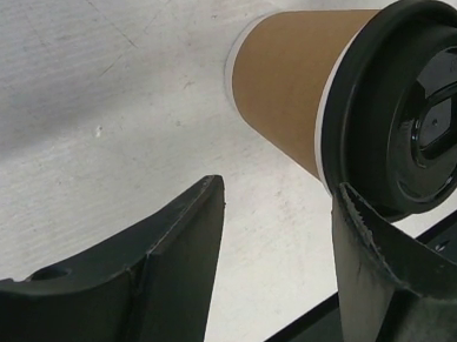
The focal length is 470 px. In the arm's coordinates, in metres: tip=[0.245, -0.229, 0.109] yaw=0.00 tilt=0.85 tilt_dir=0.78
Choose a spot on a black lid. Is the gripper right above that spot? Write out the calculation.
Black lid: at (405, 75)
Where the gripper would land: (157, 120)
Error right in the picture: about 0.040 m
Error up in the picture: about 0.035 m
Picture right, in the arm's axes = (cos(yaw), sin(yaw)) = (cos(0.00), sin(0.00)) = (1.000, 0.000)
Picture up, in the arm's axes = (-sin(yaw), cos(yaw)) = (0.000, 1.000)
Move = error right * picture right + error up * picture up = 0.040 * (1.000, 0.000) + 0.035 * (0.000, 1.000) = (0.040, 0.035) m
New position = tip + move = (0.245, -0.229) + (0.040, 0.035) = (0.285, -0.194) m
Length of the move = sqrt(0.040^2 + 0.035^2) = 0.053 m
Lined up (within 0.02 m)? 0.053 >= 0.02, so no
